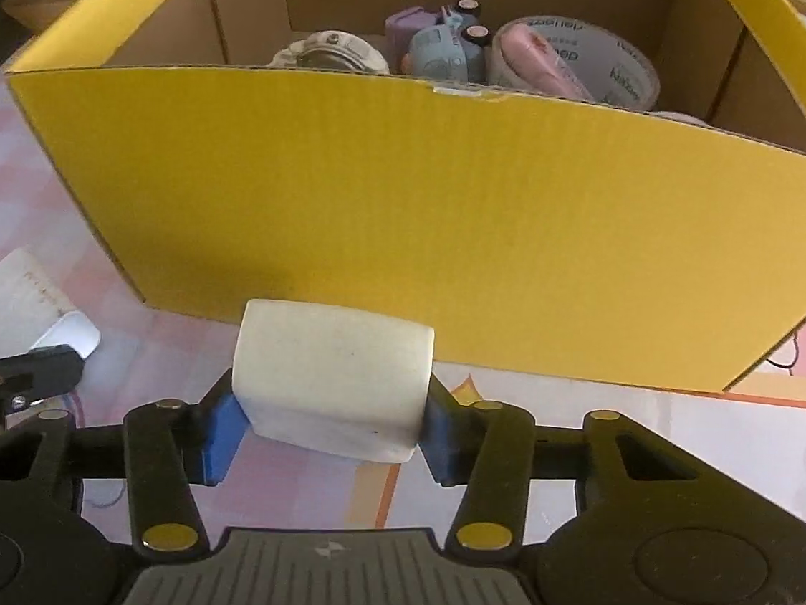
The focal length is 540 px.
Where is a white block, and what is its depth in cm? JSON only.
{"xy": [322, 377], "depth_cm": 12.1}
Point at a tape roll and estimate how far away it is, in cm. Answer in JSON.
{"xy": [612, 69], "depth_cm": 22.0}
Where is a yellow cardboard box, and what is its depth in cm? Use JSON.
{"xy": [560, 238], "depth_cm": 11.6}
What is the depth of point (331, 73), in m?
0.097
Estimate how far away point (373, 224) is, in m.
0.130
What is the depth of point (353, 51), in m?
0.231
